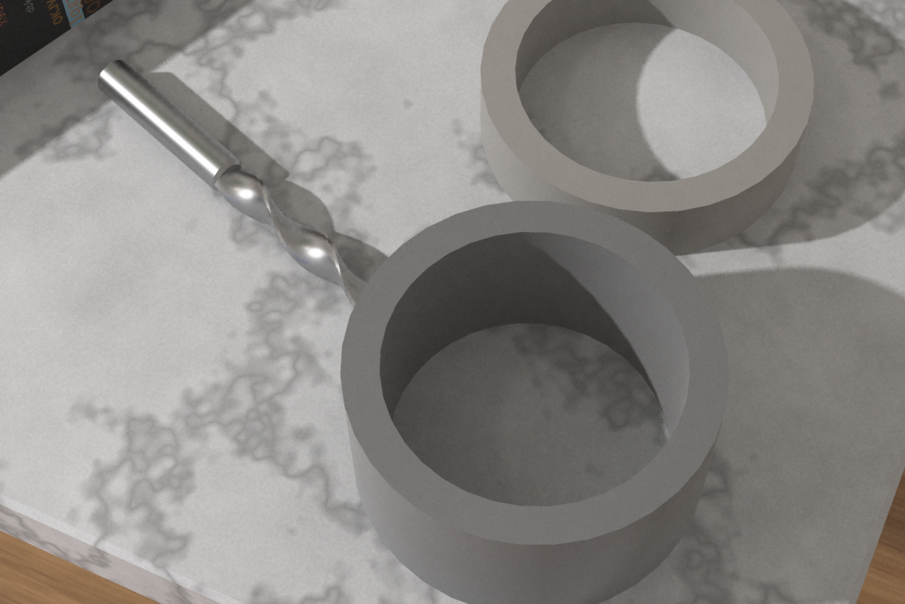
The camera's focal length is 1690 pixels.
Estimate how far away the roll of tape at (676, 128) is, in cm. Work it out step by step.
True size ≈ 9.2 cm
Opposite edges: (481, 128), (805, 128)
Size in pixels = 805 - 481 = 324 px
Depth = focal length * true size / size in pixels = 1690 * 9.2 / 324 = 48.0 cm
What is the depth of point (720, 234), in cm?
48.4
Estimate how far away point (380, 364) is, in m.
0.419
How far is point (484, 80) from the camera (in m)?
0.488
